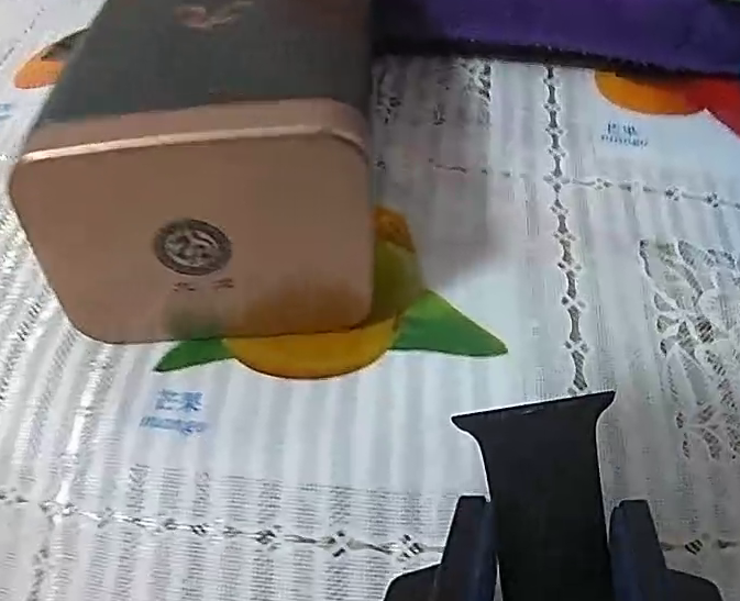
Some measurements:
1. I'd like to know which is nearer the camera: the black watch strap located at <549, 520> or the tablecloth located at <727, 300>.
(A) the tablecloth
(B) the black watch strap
(B) the black watch strap
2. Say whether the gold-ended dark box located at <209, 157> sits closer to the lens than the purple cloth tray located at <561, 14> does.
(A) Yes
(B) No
(A) Yes
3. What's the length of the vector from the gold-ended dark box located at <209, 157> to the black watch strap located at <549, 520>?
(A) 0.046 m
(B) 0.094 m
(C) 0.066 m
(B) 0.094 m
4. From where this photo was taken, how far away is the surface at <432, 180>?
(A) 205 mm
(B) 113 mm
(A) 205 mm
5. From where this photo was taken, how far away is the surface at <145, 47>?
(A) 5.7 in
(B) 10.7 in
(A) 5.7 in
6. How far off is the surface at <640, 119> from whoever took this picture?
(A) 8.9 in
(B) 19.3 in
(A) 8.9 in
